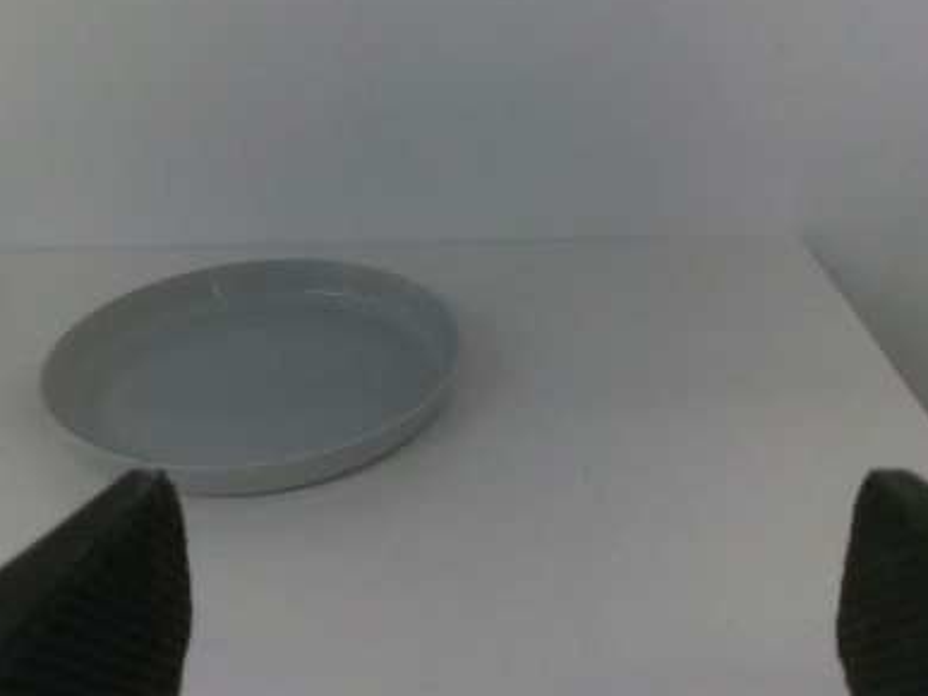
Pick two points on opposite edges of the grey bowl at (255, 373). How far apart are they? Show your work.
Physical size ≈ 18.2 cm
Opposite edges: (41, 378), (452, 378)
Size in pixels = 452 − 41 = 411 px
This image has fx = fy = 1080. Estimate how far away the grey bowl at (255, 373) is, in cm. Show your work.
Depth = focal length × physical size ÷ size in pixels = 1080 × 18.2 ÷ 411 = 47.8 cm
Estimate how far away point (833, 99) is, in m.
0.62
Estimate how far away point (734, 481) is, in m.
0.43
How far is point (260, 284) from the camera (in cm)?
58.1
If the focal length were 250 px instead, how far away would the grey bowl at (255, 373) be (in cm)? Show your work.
Depth = focal length × physical size ÷ size in pixels = 250 × 18.2 ÷ 411 = 11.1 cm
